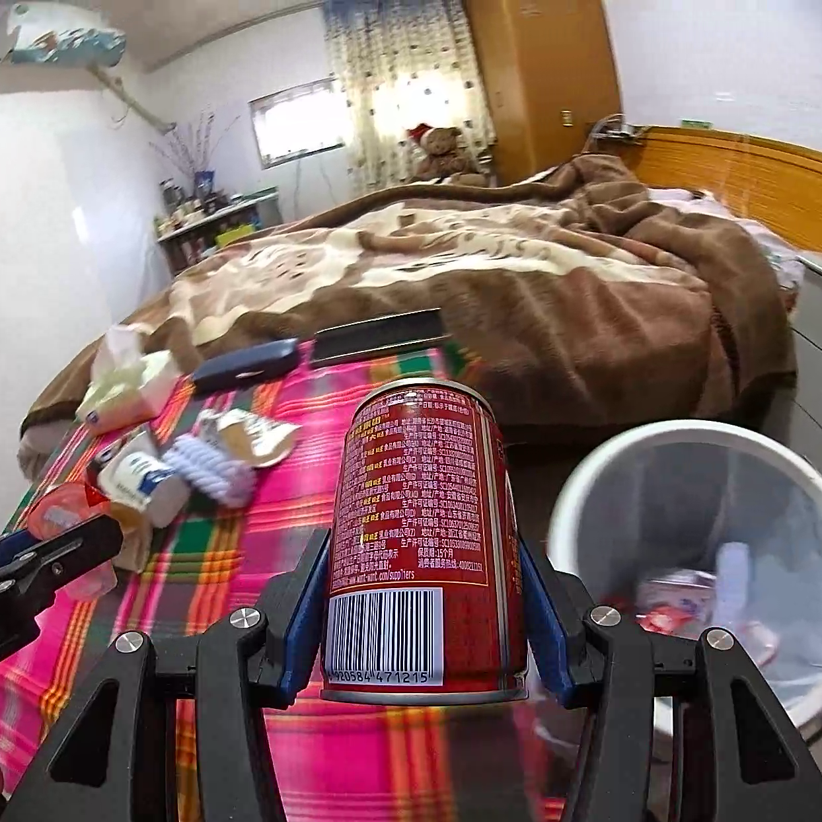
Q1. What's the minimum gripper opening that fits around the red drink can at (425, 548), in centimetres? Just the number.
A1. 4.5

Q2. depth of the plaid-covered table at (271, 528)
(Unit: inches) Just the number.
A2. 10.6

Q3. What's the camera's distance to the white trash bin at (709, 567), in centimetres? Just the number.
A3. 29.7

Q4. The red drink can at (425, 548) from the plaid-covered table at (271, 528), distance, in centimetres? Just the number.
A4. 21.8

